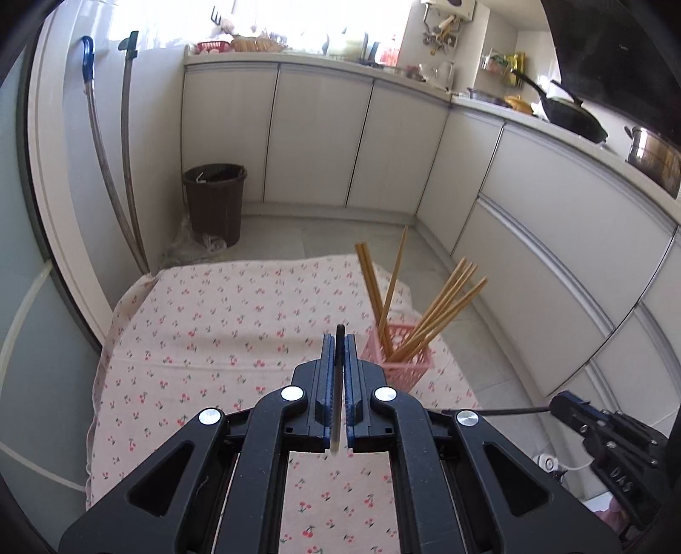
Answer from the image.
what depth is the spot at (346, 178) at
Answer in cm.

Estimated at 117.9 cm.

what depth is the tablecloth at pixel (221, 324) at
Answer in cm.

Estimated at 40.7 cm.

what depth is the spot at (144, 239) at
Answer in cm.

Estimated at 67.8 cm.

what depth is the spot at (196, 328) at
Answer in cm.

Estimated at 38.8 cm.

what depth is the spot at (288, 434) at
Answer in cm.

Estimated at 6.1 cm.

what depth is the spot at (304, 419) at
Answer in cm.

Estimated at 6.7 cm.

